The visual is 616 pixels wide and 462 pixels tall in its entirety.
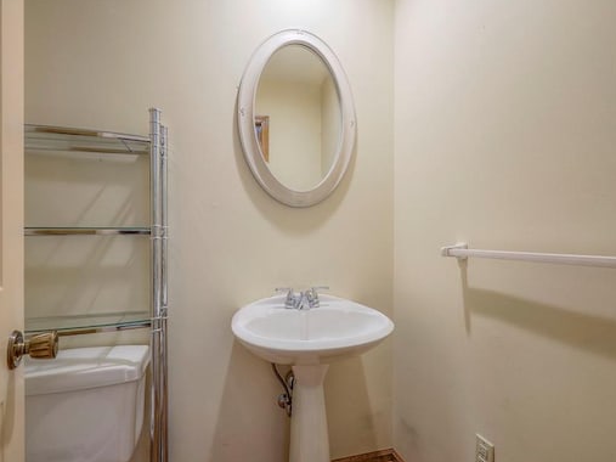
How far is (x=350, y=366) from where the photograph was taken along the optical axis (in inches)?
53.6

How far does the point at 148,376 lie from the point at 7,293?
0.80 m

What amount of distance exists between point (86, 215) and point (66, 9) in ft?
2.31

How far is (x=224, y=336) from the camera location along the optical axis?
3.99ft

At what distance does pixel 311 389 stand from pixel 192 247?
663mm

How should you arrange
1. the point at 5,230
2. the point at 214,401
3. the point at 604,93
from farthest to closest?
the point at 214,401 > the point at 604,93 > the point at 5,230

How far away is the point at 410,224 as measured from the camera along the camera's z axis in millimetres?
1322

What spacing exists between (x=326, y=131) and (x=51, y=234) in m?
1.04

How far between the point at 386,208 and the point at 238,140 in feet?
2.29

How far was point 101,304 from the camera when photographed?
43.3 inches

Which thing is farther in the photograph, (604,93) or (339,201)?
(339,201)

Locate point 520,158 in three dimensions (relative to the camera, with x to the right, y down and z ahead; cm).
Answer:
(57, -19, 86)

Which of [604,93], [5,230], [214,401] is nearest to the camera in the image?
[5,230]

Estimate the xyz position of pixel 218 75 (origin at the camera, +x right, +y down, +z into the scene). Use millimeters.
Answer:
(-347, -595, 1236)

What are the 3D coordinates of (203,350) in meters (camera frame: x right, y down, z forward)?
(-0.39, 0.45, 1.20)

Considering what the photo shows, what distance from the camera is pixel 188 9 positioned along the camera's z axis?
1211 mm

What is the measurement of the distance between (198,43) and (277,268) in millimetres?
911

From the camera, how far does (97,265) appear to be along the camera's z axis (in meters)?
1.10

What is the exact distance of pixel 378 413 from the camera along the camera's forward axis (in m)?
1.39

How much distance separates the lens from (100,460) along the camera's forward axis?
936 mm

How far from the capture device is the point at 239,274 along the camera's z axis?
48.9 inches

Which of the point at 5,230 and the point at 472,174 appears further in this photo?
the point at 472,174

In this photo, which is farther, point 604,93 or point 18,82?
point 604,93
